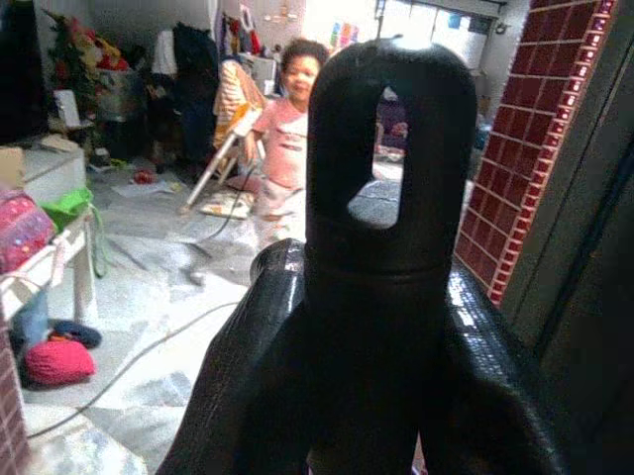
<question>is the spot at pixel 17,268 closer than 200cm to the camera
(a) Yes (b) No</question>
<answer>(a)</answer>
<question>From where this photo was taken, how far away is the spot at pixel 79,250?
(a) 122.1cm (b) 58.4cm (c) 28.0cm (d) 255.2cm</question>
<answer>(a)</answer>
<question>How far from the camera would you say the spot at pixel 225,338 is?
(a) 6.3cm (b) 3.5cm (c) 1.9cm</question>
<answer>(a)</answer>
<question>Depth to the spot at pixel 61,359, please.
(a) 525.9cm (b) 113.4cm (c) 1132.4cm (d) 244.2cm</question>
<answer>(b)</answer>
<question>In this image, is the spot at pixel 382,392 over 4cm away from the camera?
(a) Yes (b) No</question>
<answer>(a)</answer>
